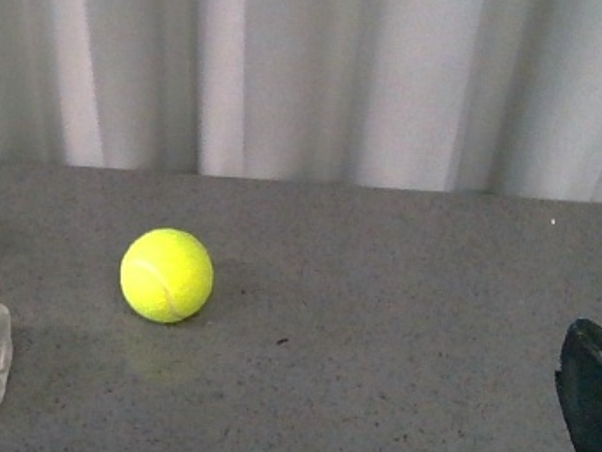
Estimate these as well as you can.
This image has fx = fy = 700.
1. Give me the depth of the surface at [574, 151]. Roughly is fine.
69 cm
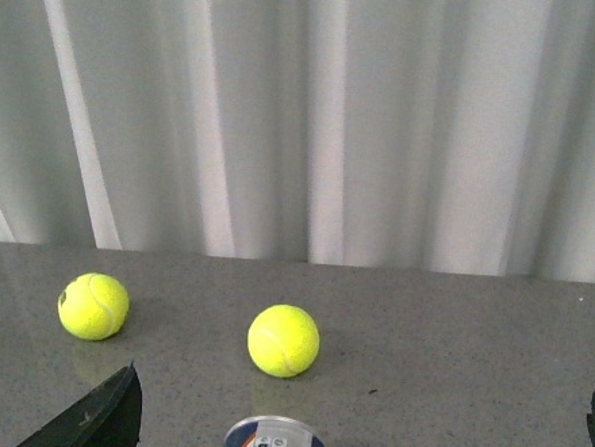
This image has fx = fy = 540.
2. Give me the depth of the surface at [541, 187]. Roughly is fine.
64 cm
